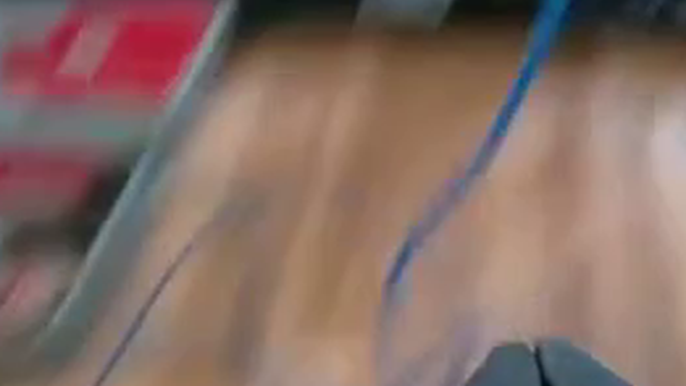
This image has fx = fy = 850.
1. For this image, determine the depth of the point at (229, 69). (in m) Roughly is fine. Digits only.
0.50
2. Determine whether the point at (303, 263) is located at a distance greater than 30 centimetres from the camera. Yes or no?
yes
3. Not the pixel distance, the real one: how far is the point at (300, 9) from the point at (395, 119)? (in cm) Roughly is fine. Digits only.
12
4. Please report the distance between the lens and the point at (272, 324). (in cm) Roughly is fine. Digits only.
35
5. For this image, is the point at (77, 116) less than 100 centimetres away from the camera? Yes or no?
yes
